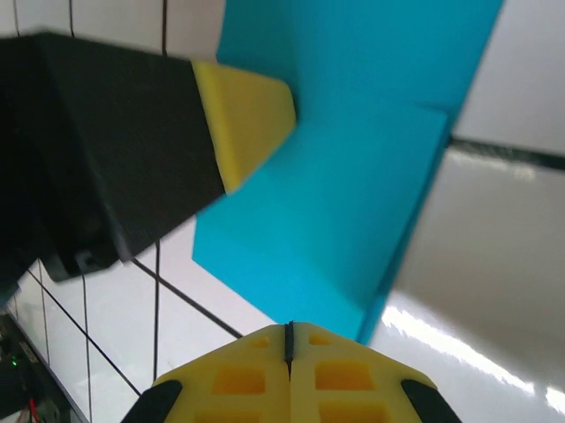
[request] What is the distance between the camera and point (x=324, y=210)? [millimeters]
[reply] 119 millimeters
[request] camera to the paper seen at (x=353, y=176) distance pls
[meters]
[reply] 0.110 meters
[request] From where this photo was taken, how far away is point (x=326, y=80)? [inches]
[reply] 4.3 inches
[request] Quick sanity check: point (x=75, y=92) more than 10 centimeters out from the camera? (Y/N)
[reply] N
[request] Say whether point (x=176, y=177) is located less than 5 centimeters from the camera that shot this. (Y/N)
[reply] N
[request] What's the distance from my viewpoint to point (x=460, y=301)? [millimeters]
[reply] 96 millimeters
